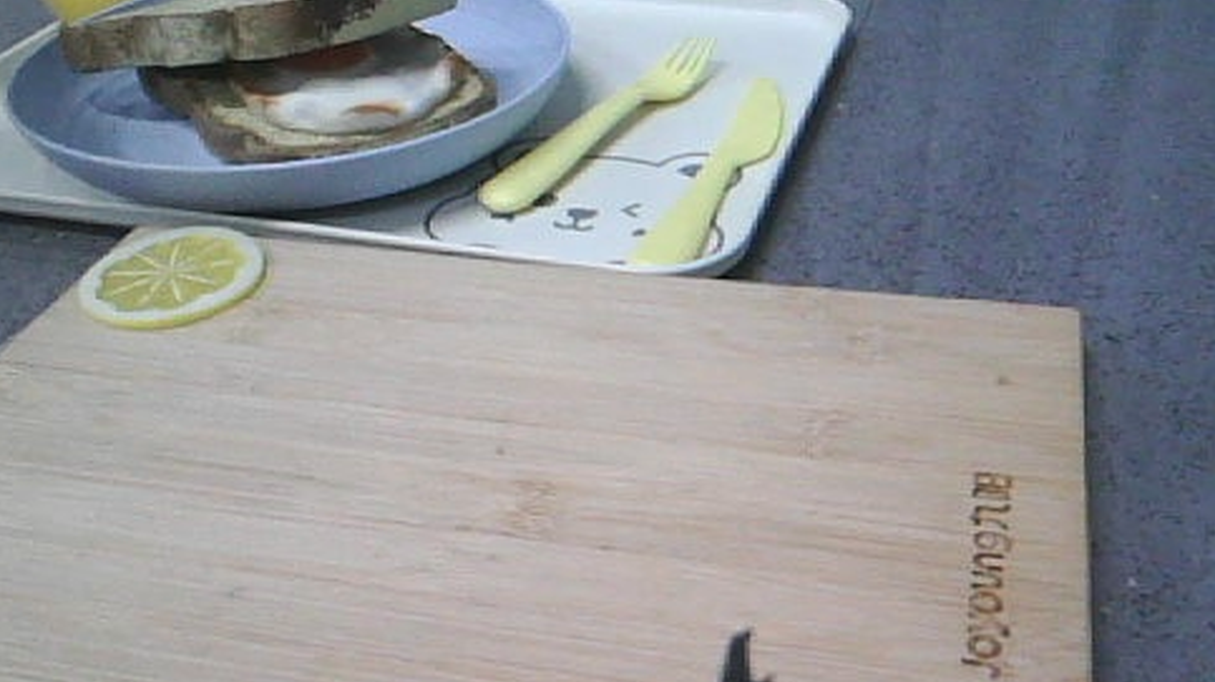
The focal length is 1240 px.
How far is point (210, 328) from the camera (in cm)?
39.1
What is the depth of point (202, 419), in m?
0.36
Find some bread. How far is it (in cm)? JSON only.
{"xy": [280, 13], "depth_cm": 44.3}
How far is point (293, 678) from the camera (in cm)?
28.3
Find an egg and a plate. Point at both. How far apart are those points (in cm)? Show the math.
Egg: at (376, 84), depth ~ 46.9 cm
Plate: at (96, 127), depth ~ 50.6 cm
Difference in the image plane ~ 12.2 cm
Depth difference = 50.6 - 46.9 = 3.7 cm
Total distance = sqrt(difference in the image plane**2 + depth difference**2) = sqrt(12.2**2 + 3.7**2) = 12.7 cm
